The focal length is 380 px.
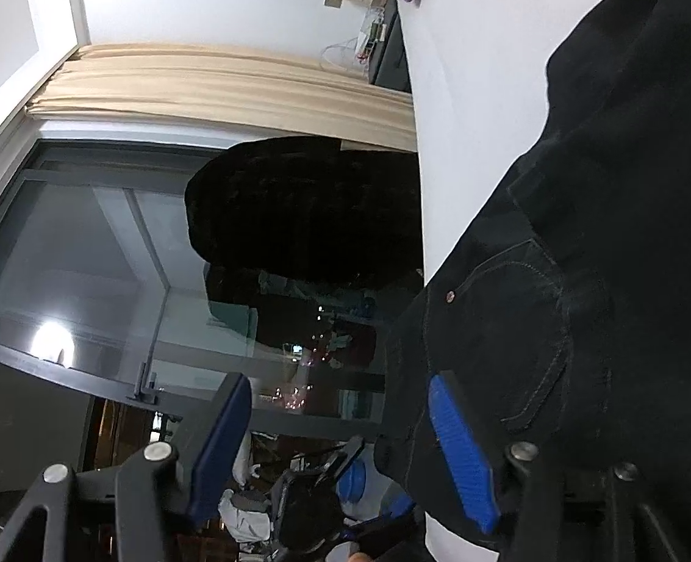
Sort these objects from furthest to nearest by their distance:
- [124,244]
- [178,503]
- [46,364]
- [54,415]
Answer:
[54,415] > [124,244] > [46,364] > [178,503]

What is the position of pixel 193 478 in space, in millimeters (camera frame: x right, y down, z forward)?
(-33, 44, 70)

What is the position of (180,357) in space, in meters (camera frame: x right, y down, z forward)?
(-0.611, 0.285, 1.288)

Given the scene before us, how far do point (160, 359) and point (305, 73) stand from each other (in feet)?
4.962

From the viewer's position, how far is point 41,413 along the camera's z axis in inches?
78.02

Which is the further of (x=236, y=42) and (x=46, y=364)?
(x=236, y=42)

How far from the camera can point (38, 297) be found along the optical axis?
117.1 cm

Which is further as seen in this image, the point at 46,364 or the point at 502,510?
the point at 46,364

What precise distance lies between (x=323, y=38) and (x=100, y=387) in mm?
1976

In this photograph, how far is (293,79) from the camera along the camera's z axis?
168.6 cm

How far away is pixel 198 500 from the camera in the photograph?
0.067 meters

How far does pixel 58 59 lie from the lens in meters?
1.419

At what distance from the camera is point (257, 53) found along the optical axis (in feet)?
5.810

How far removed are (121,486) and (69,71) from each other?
2.381 m

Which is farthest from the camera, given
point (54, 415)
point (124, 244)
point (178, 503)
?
point (54, 415)

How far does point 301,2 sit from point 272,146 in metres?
1.014

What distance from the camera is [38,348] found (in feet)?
3.543

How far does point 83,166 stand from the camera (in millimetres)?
1509

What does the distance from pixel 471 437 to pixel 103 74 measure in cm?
222.2

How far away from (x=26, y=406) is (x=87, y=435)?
54.7cm

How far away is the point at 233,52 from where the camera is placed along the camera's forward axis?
1.736 meters

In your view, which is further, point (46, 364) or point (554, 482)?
point (46, 364)

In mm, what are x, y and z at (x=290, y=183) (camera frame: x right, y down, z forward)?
(-181, -320, 1198)
